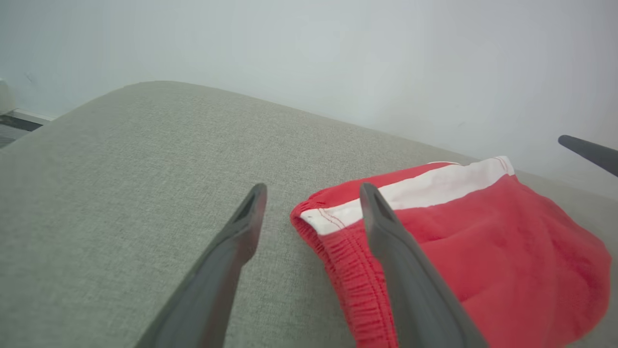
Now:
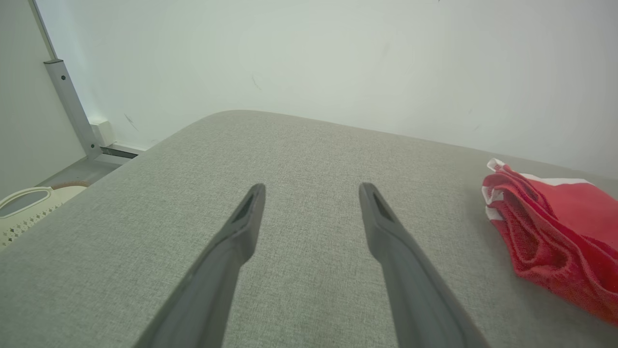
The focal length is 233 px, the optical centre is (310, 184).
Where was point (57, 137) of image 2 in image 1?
out of view
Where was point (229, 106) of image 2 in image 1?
[163, 71]
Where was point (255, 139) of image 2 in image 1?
[178, 136]
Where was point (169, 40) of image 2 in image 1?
out of view
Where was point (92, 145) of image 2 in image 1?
out of view
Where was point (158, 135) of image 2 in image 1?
[71, 103]
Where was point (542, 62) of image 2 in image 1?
[540, 60]
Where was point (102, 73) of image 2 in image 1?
out of view
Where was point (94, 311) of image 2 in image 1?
out of view
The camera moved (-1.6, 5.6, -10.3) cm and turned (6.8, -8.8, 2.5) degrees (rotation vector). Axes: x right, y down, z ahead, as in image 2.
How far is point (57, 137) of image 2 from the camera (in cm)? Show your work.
Match in image 1: out of view, so can't triangulate
Estimated depth ≈ 65.7 cm
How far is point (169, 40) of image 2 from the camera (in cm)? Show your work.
Match in image 1: out of view, so can't triangulate
Estimated depth ≈ 61.3 cm
